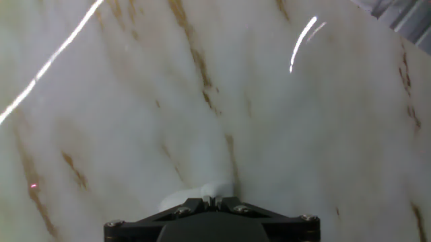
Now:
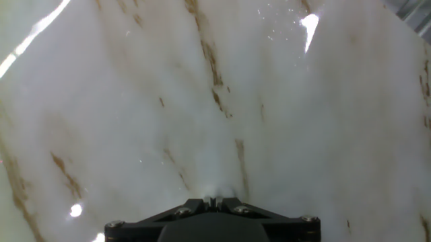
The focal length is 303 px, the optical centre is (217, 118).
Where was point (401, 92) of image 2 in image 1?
[381, 85]
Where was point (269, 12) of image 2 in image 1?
[251, 19]
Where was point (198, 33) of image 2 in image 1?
[188, 41]
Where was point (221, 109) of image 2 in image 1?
[211, 108]
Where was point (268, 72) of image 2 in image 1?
[253, 73]
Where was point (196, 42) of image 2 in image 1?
[187, 49]
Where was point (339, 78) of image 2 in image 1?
[320, 75]
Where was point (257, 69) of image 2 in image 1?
[243, 70]
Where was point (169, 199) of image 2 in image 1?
[166, 192]
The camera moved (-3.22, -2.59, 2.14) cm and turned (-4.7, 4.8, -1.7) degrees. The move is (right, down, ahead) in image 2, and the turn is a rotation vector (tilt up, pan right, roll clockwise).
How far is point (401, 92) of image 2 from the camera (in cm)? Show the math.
In image 1: (381, 85)
Lens distortion: small
Corrected for the turn = (381, 85) rotated by (4.7, -4.8, 1.7) degrees = (352, 66)
Shift in x = 352 - 401 = -49 px
Pixels from centre = 352 - 217 = 135 px
Depth = (focal length · move right - pixels from centre · move ahead) / shift = (303 · (-3.22) - 135 · 2.14) / (-49) = (-975.66 - 288.9) / (-49) = -1264.56 / (-49) = 25.8 cm
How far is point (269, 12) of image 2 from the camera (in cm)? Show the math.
In image 1: (251, 19)
Lens distortion: small
Corrected for the turn = (251, 19) rotated by (4.7, -4.8, 1.7) degrees = (229, -8)
Shift in x = 229 - 269 = -40 px
Pixels from centre = 229 - 217 = 12 px
Depth = (focal length · move right - pixels from centre · move ahead) / shift = (303 · (-3.22) - 12 · 2.14) / (-40) = (-975.66 - 25.68) / (-40) = -1001.34 / (-40) = 25.0 cm
